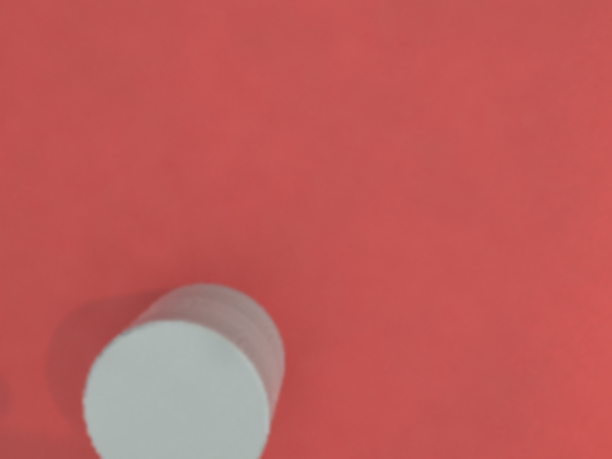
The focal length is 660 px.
How far is the cylinder at (x=186, y=394) from where the picture was taken? (Unit: cm)
Somewhere near 18.6 centimetres.

Estimate the true distance between the cylinder at (x=186, y=394) and the spot at (x=530, y=383). (Unit: cm)
About 11.7 centimetres, straight-line.

how far the spot at (x=272, y=27) from the spot at (x=3, y=307)
(Unit: cm)
The distance is about 14.0 centimetres.

Depth reading at the spot at (x=3, y=307)? (Unit: cm)
23.7 centimetres.

What distance separates the spot at (x=438, y=401) from the spot at (x=38, y=165)? (Unit: cm)
16.2 centimetres

how far away is the spot at (x=272, y=27) from the camera in this shot
(Unit: cm)
That's 21.7 centimetres.

Guess how far the spot at (x=38, y=165) is from the lens. (Unit: cm)
22.9 centimetres from the camera.

